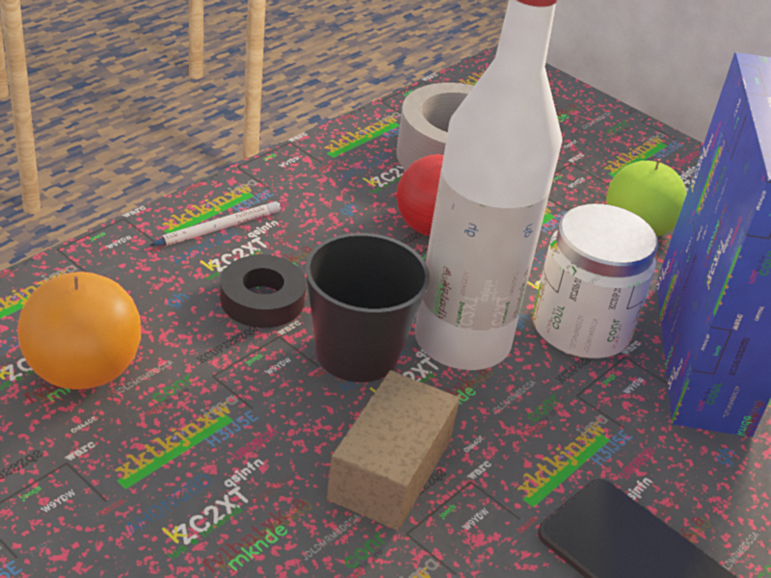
Checking the pen at (217, 224) against the box at (724, 266), the farther from the camera turns out to be the pen.
As the crow flies, point (265, 166) to the cup at (367, 285) is 0.23 m.
distance from point (33, 345) to the jar at (595, 280) is roughly 0.39 m
The distance from the box at (724, 266) to the pen at (217, 224) is 0.41 m.
The estimated depth of point (472, 223) from the camera is 0.78 m.
The vector from point (472, 223) to point (454, 360) has a length of 0.13 m.
